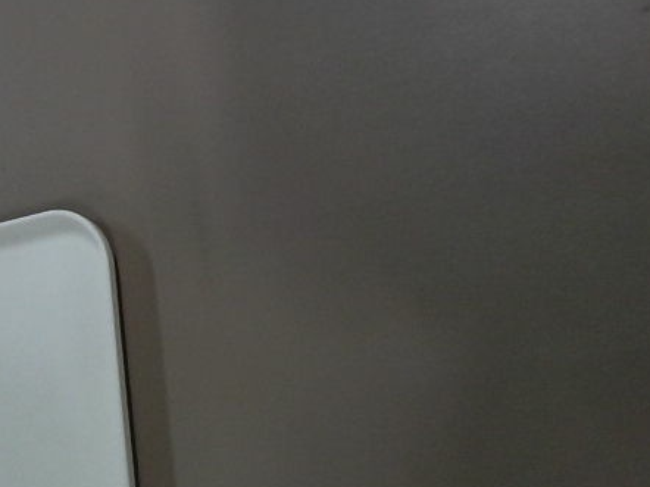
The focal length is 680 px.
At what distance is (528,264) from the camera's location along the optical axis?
0.293 meters

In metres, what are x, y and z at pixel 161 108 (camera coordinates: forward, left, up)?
(0.350, 0.086, 0.071)

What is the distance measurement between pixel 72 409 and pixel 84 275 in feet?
0.228

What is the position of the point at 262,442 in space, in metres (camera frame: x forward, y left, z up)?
(0.322, 0.029, -0.092)

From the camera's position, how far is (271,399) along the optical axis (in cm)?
32.2

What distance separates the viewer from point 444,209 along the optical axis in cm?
30.5

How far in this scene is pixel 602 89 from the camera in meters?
0.289

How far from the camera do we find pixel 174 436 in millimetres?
335

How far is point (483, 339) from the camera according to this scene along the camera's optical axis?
0.297 m

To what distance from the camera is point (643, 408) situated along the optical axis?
27.8cm

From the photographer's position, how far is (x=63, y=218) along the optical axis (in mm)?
355

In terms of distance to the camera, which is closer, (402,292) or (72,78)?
(402,292)

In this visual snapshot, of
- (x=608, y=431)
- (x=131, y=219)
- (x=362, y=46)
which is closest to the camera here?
(x=608, y=431)

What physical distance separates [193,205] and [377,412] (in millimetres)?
133

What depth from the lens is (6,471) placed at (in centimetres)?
36.1

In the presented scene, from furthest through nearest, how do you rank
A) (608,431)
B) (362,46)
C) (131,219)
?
(131,219) → (362,46) → (608,431)

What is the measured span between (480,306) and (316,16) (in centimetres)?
15.7

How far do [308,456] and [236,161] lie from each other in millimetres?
144

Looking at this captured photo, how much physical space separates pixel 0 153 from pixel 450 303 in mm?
266

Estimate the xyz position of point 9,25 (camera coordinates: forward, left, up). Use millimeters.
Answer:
(385, 188, 129)

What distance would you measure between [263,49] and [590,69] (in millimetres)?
151

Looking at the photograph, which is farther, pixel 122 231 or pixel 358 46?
pixel 122 231

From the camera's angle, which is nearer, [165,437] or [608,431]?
[608,431]
